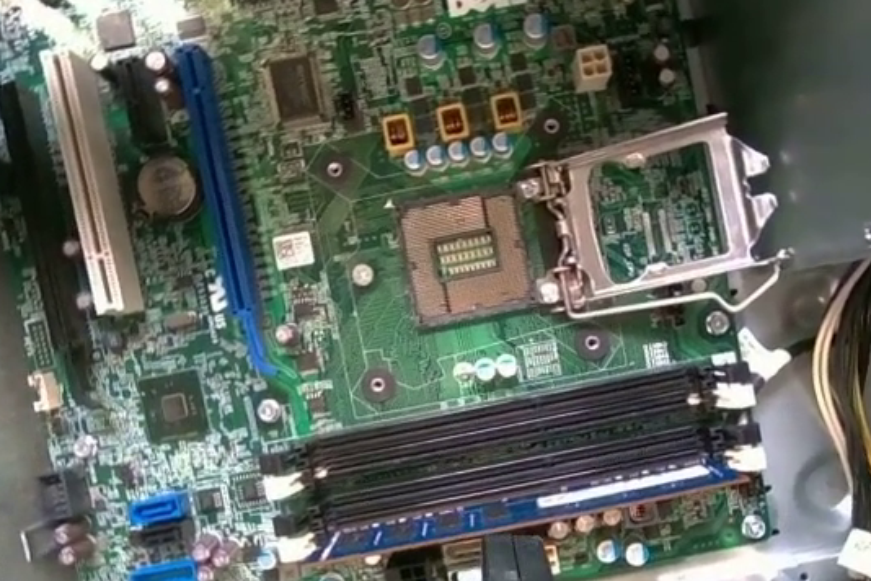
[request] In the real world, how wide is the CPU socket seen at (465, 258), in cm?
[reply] 4.0
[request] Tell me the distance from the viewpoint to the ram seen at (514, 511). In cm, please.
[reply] 20.3
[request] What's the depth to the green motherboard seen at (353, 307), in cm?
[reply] 22.2
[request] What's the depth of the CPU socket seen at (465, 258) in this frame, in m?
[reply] 0.220
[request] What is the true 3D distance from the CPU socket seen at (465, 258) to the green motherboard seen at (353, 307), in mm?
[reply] 42
